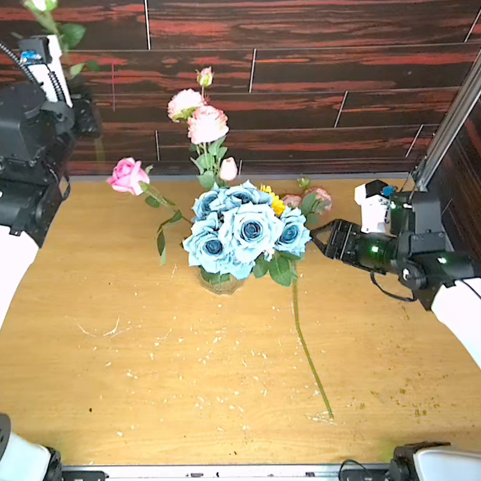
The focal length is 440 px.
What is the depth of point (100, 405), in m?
0.850
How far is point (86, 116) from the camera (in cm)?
59.4
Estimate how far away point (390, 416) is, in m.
0.835
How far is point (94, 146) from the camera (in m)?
0.792
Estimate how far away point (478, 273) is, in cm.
55.3
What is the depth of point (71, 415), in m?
0.844
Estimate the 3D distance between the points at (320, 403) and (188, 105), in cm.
62.0
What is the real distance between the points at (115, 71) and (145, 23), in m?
0.133
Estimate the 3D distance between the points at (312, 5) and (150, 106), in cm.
40.9
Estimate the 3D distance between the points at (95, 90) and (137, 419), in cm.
70.8
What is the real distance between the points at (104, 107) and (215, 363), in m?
0.636
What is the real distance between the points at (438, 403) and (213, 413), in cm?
43.2
